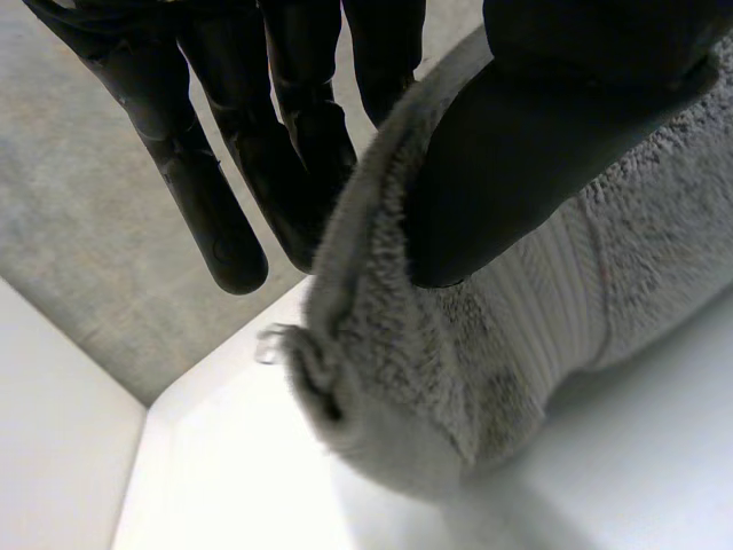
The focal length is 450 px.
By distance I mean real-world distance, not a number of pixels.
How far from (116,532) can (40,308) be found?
348 millimetres

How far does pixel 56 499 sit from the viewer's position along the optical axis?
1.426 ft

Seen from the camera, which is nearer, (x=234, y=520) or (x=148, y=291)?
(x=234, y=520)

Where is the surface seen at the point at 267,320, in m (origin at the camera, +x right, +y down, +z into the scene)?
(-0.155, 0.064, 0.698)

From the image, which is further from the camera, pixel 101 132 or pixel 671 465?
pixel 101 132

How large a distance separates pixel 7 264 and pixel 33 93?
232 millimetres

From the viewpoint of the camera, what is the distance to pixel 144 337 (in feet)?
2.267

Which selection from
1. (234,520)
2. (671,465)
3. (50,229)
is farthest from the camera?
(50,229)

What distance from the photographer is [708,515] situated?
7.85 inches

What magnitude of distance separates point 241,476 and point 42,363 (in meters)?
0.336

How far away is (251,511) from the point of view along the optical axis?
0.370 m

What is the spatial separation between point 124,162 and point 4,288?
23.3 centimetres

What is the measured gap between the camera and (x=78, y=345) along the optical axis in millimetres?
659

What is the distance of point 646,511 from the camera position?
21.2 cm

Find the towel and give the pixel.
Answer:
[458,379]

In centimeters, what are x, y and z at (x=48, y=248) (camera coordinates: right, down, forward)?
(-44.7, -4.3, 62.5)

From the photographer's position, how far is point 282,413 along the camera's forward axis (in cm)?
47.1

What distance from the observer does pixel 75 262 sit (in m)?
0.640
